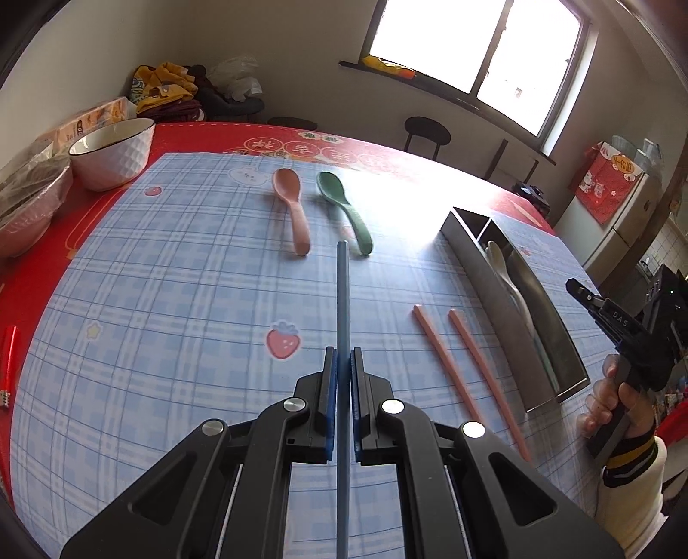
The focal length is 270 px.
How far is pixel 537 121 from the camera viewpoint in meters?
1.190

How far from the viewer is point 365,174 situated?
423mm

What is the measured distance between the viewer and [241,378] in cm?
15.9

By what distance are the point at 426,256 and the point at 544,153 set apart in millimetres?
1873

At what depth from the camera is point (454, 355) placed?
215mm

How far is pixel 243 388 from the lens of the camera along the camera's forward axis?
15.5 cm

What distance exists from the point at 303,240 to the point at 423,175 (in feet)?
1.262

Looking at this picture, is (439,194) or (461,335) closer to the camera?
(461,335)

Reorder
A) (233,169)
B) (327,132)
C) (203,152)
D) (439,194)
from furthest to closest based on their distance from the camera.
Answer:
(327,132), (439,194), (203,152), (233,169)

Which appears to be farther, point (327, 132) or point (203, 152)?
point (327, 132)

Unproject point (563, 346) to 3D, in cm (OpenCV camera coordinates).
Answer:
(25.6, 7.0, 22.1)

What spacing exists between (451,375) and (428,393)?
29 mm

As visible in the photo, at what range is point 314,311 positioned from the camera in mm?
211

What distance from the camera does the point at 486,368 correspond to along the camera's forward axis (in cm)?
20.6

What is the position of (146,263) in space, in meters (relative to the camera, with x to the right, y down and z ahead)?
(-0.179, -0.020, 0.195)

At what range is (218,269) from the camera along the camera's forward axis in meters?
0.214

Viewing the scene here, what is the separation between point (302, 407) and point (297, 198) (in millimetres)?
262

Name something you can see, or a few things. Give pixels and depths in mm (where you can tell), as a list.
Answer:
- blue chopstick (343, 293): 138 mm
- green spoon (344, 207): 294 mm
- long steel utensil tray (495, 297): 248 mm
- white bowl (114, 151)
- pink spoon (293, 207): 269 mm
- red lighter (7, 366)
